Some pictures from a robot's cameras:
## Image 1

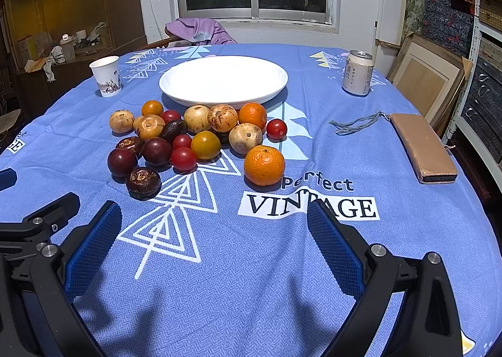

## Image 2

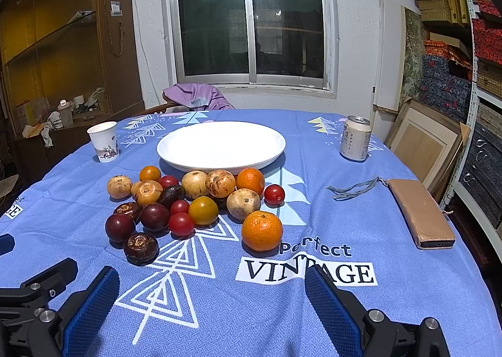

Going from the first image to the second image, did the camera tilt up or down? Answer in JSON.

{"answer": "up"}

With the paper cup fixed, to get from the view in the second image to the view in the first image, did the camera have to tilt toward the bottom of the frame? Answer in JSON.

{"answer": "yes"}

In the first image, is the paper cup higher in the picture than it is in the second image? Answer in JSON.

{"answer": "yes"}

